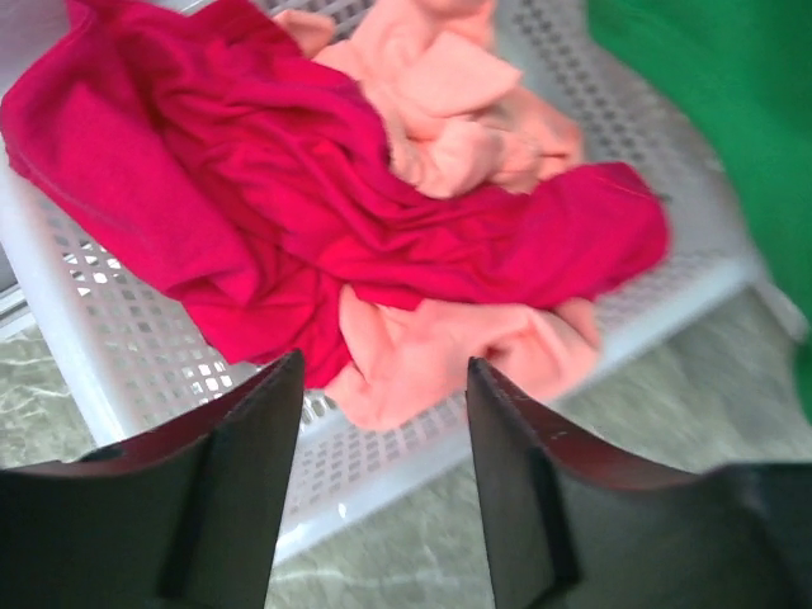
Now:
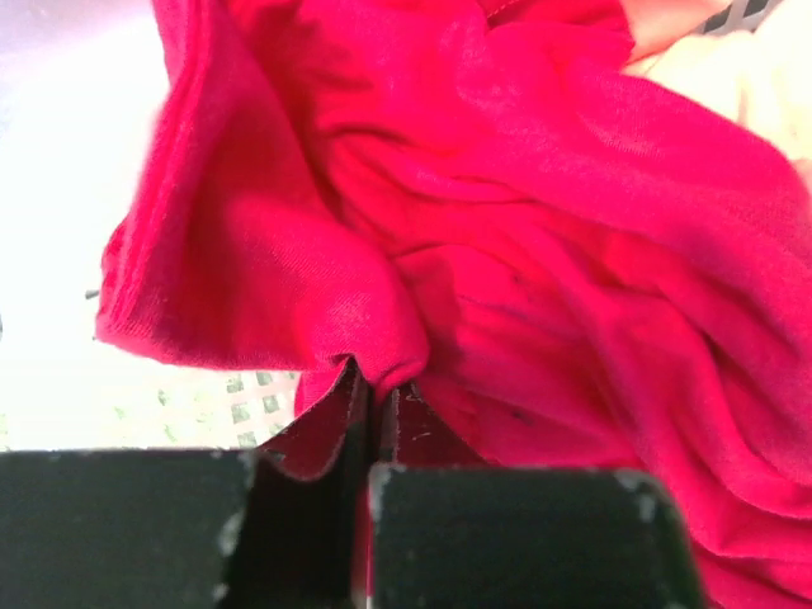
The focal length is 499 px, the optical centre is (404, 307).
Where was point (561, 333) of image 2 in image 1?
[292, 168]
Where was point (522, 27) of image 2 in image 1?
[244, 46]
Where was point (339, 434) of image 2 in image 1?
on the gripper
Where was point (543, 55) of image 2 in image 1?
[255, 55]
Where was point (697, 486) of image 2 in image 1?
[361, 215]
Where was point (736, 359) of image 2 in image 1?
[353, 154]
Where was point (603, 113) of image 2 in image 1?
[283, 74]
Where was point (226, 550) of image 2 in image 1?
on the gripper
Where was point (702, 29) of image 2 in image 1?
[329, 44]
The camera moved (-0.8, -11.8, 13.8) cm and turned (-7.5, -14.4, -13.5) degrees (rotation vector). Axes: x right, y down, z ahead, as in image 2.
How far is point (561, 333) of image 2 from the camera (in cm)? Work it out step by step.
Same point in image 1: (292, 168)
Lens distortion: small
Corrected for the turn = (292, 168) rotated by (7.5, 14.4, 13.5) degrees = (460, 89)
Parallax in y = 89 − 333 = -244 px
Pixels from centre = 89 − 307 = -218 px
Depth = (focal length × move down − pixels from centre × move ahead) ÷ parallax = (499 × (-11.8) − (-218) × 13.8) ÷ (-244) = (-5888.2 − (-3008.4)) ÷ (-244) = -2879.8 ÷ (-244) = 11.8 cm
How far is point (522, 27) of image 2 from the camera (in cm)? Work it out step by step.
Same point in image 1: (244, 46)
Lens distortion: small
Corrected for the turn = (244, 46) rotated by (7.5, 14.4, 13.5) degrees = (441, -51)
Parallax in x = 441 − 522 = -81 px
Pixels from centre = 441 − 404 = 37 px
Depth = (focal length × move right − pixels from centre × move ahead) ÷ parallax = (499 × (-0.8) − 37 × 13.8) ÷ (-81) = (-399.2 − 510.6) ÷ (-81) = -909.8 ÷ (-81) = 11.2 cm
